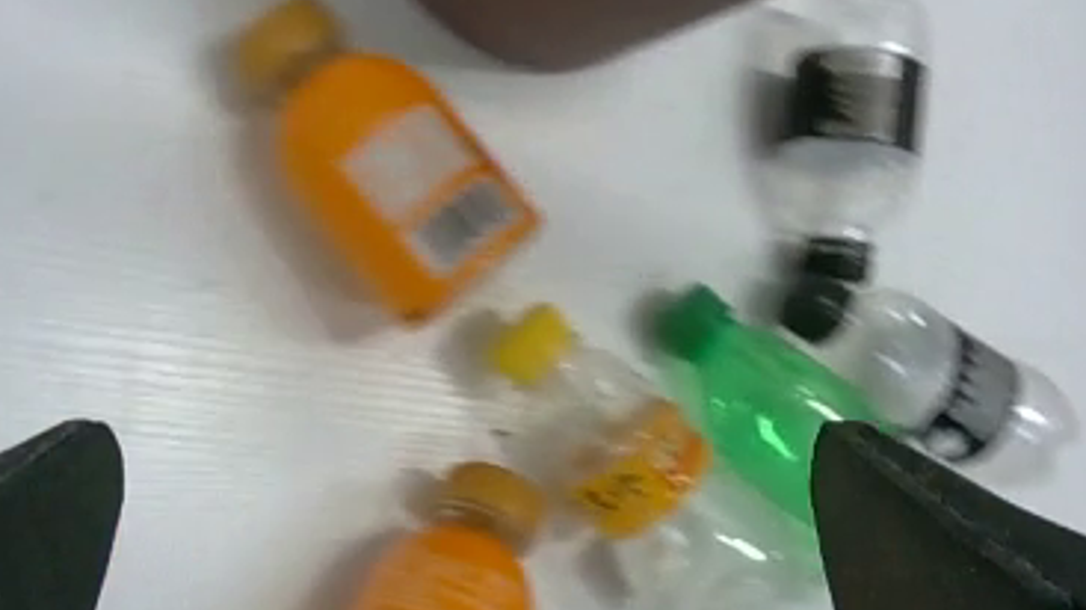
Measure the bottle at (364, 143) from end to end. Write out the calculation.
Actual size ≈ 11.5 cm
Endpoints: (261, 18), (474, 276)
Size in the image = √((474 - 261)² + (276 - 18)²) = 335 px
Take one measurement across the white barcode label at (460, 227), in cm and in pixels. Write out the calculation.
Actual size ≈ 3.6 cm
Endpoints: (420, 259), (506, 191)
Size in the image = √((506 - 420)² + (259 - 191)²) = 110 px
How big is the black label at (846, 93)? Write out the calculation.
Actual size ≈ 5.7 cm
Endpoints: (790, 87), (920, 103)
Size in the image = √((920 - 790)² + (103 - 87)²) = 131 px
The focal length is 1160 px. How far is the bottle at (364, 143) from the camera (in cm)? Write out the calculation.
Distance = focal length · actual size / size in the image = 1160 · 11.5 / 335 = 39.8 cm
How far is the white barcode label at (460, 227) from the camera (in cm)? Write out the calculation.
Distance = focal length · actual size / size in the image = 1160 · 3.6 / 110 = 38.0 cm
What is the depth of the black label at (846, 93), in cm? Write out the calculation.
Distance = focal length · actual size / size in the image = 1160 · 5.7 / 131 = 50.5 cm
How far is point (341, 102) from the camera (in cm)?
38.1
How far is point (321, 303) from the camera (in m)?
0.420
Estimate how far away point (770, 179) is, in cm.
53.9
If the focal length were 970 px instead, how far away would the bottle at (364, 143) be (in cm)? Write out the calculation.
Distance = focal length · actual size / size in the image = 970 · 11.5 / 335 = 33.3 cm
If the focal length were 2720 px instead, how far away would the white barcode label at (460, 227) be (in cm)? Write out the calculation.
Distance = focal length · actual size / size in the image = 2720 · 3.6 / 110 = 89.0 cm
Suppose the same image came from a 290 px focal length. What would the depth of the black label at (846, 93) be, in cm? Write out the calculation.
Distance = focal length · actual size / size in the image = 290 · 5.7 / 131 = 12.6 cm
